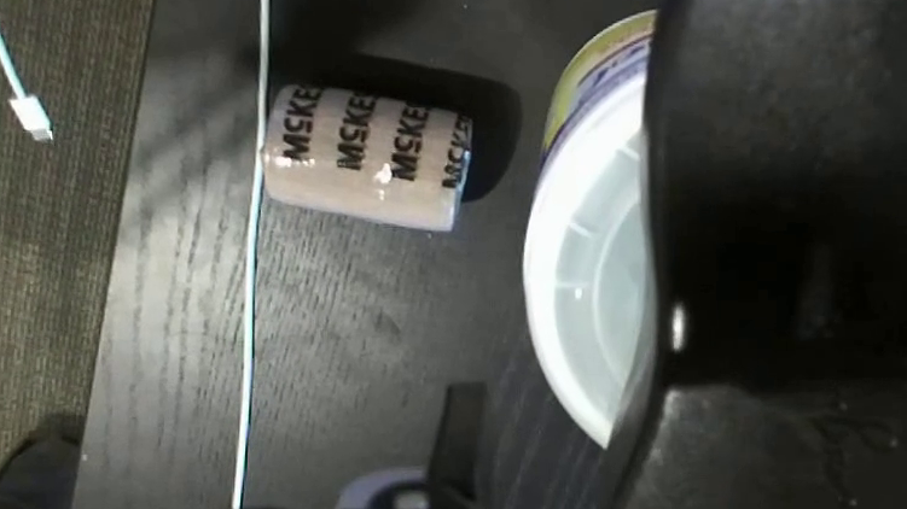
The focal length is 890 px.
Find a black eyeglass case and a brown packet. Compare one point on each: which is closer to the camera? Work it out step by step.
Black eyeglass case: pixel (854, 134), depth ≈ 14.1 cm
Brown packet: pixel (372, 157), depth ≈ 35.1 cm
Compare the depths: 14.1 < 35.1
Closer: black eyeglass case
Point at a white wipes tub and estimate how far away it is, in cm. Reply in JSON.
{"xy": [582, 256], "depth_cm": 18.9}
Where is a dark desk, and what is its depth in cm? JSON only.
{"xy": [372, 340], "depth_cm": 43.6}
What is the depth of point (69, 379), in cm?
128.1
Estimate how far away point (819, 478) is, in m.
0.165
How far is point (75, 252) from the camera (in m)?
1.208
